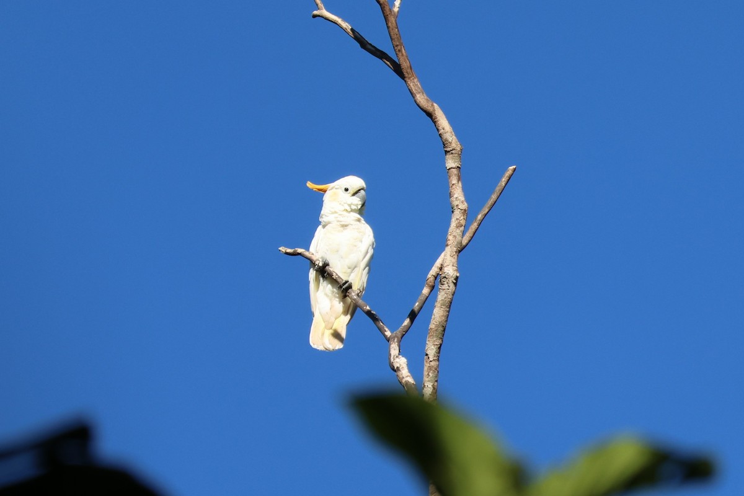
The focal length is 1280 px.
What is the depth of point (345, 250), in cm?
331.7
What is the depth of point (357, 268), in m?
3.332
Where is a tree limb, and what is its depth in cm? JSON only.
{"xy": [465, 241], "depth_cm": 245.8}
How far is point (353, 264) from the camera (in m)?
3.323
